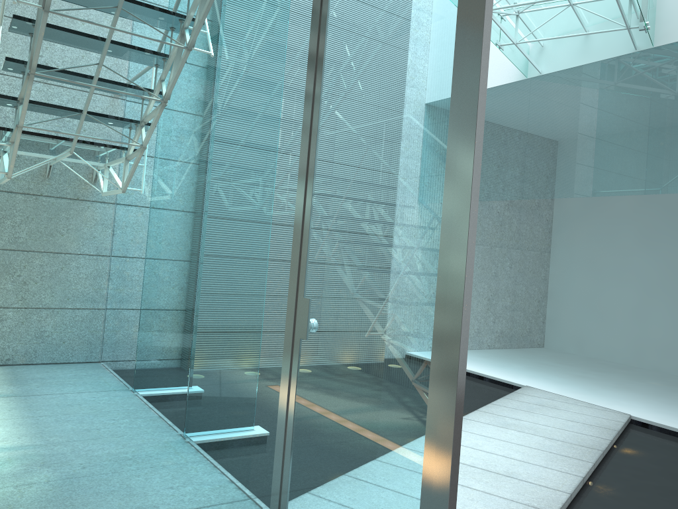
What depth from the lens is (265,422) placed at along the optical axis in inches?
87.4

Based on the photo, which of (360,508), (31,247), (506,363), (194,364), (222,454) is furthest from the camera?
(506,363)

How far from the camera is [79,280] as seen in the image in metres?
4.37

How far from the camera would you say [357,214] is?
1.83 m

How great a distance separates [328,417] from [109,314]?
2986mm

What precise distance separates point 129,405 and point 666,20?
4.42 m

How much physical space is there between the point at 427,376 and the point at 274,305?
873mm

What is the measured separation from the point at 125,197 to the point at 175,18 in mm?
1700

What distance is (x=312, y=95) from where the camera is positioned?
2118 mm

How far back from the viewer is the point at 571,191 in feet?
15.5

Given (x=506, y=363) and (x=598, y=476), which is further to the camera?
(x=506, y=363)

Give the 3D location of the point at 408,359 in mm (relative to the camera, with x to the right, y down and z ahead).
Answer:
(188, 337, 1578)

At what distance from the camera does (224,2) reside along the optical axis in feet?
9.68

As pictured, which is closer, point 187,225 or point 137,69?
point 187,225

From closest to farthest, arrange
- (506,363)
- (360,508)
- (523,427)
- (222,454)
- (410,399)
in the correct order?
(410,399) < (360,508) < (222,454) < (523,427) < (506,363)

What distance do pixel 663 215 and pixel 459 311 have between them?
5908mm

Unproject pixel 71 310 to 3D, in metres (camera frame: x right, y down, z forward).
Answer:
(-1.98, 0.56, 4.34)

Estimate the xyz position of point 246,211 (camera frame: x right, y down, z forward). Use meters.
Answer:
(-0.40, -0.10, 2.52)

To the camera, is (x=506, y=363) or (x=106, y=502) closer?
(x=106, y=502)

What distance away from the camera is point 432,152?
1.57m

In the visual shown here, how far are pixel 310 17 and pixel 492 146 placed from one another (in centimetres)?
359

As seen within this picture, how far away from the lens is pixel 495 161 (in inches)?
213

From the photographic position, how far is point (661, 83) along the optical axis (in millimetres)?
4190
